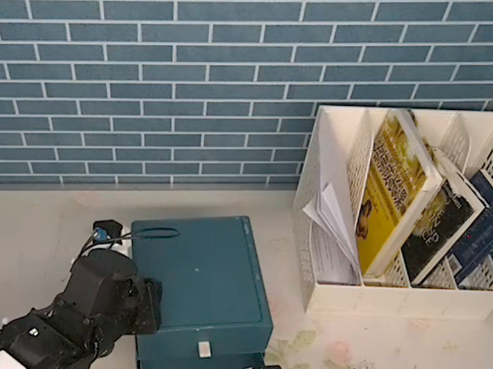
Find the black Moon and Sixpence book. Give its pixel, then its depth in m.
(455, 205), 0.946 m
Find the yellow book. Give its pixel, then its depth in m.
(402, 177), 0.945 m
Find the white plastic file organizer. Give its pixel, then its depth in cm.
(400, 212), 94.4 cm
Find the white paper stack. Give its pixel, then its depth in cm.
(334, 242), 87.6 cm
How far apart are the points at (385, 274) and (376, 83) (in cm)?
36.6
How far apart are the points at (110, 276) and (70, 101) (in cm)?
61.8
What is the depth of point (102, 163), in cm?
123.3
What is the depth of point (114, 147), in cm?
119.6
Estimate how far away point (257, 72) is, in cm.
105.0
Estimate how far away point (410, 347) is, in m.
1.002
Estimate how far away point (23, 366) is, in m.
0.531
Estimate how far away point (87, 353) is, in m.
0.579
